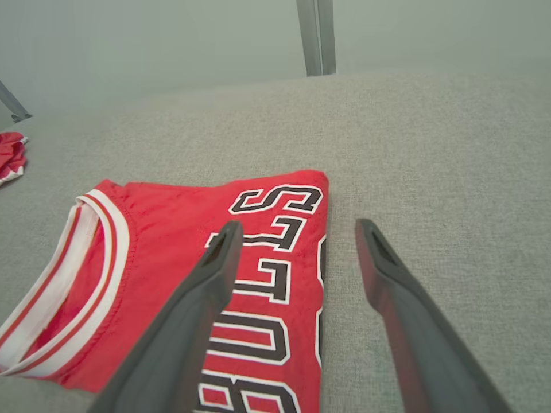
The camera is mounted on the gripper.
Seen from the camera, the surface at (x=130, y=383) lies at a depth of 2.2 in.
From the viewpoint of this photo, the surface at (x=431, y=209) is 8.5 in away.
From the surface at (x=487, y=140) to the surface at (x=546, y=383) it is 7.9 in.
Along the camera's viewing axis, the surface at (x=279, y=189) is 8.3 in out.
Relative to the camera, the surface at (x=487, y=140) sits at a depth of 9.9 in.
